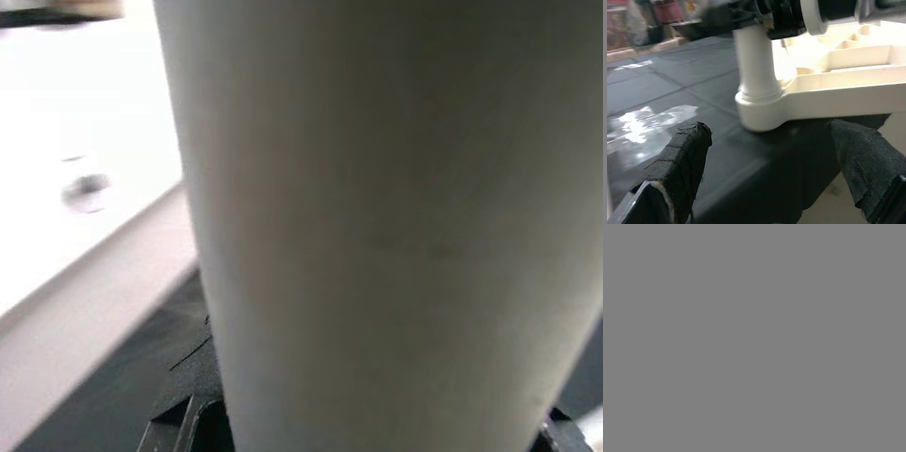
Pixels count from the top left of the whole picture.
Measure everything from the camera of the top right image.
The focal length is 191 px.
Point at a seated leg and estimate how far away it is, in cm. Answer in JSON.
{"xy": [757, 88], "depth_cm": 20.7}
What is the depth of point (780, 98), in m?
0.215
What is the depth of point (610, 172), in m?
0.194
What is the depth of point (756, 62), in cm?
19.4
